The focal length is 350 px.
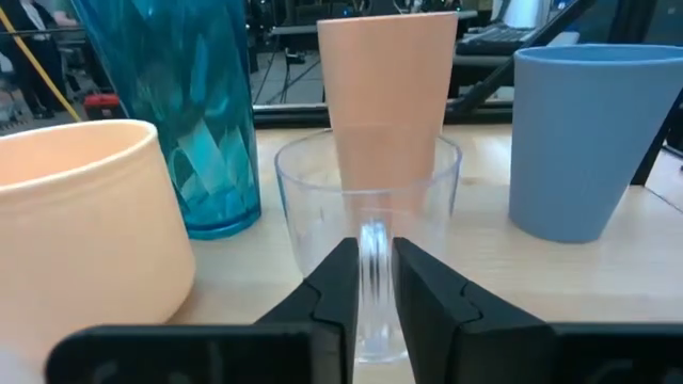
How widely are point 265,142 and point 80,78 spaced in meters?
4.88

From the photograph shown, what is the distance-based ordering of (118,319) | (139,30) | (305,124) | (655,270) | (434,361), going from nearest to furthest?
(434,361)
(118,319)
(139,30)
(655,270)
(305,124)

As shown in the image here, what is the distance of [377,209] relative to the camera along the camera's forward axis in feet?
0.38

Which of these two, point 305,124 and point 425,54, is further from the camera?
point 305,124

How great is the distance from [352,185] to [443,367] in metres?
0.15

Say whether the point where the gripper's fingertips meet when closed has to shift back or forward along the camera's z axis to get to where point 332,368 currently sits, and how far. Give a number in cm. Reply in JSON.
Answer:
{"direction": "back", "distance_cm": 6.2}

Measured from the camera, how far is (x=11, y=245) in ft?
0.38

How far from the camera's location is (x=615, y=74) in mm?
157

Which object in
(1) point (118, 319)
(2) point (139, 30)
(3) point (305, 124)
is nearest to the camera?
(1) point (118, 319)

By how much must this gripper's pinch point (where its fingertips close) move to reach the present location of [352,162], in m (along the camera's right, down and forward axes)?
(-0.005, -0.038, 0.091)

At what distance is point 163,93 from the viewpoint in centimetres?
18.9

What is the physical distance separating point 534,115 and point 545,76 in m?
0.02

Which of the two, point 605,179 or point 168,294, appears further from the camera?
point 605,179

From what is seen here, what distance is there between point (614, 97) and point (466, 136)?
389 mm

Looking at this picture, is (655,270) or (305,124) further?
(305,124)

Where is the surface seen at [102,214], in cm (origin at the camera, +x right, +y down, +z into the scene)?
(-9.0, 0.7, 12.8)

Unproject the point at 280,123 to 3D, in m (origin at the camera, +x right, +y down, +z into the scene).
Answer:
(-0.115, -0.130, 0.622)

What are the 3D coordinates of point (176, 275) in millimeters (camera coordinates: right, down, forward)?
(-82, 39, 168)

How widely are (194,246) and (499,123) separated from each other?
1.731 feet

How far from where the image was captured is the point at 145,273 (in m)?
0.15

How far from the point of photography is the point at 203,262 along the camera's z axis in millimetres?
222

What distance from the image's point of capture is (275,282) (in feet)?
0.67

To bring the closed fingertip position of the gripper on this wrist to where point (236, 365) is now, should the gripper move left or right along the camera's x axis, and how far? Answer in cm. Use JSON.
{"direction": "left", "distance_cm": 2.1}

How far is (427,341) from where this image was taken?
0.07 metres

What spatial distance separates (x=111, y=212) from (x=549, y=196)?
0.22m

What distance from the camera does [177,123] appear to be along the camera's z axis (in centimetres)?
19.9

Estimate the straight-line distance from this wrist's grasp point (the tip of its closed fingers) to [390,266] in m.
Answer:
0.007
